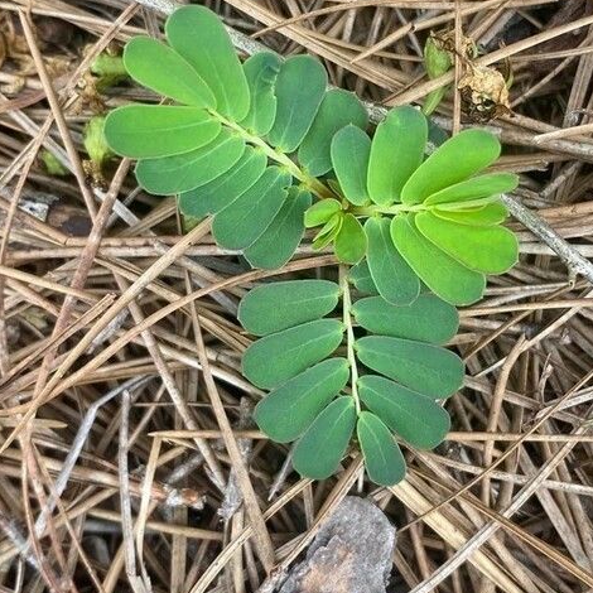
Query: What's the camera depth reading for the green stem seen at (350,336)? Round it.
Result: 0.12 m
